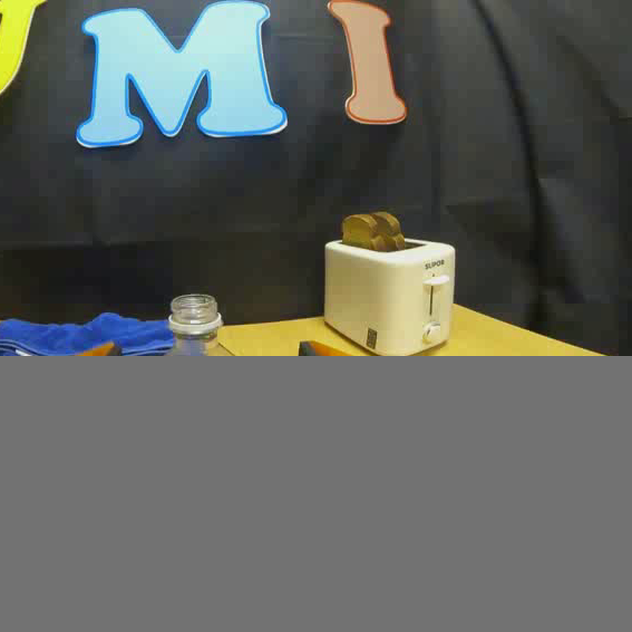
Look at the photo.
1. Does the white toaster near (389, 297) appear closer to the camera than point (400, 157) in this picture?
Yes
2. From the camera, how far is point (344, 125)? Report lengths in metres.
0.645
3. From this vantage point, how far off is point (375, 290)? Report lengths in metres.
0.435
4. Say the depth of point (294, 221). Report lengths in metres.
0.592
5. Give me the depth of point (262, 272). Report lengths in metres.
0.568
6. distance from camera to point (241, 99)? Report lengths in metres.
0.588
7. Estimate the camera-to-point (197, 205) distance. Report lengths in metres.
0.545
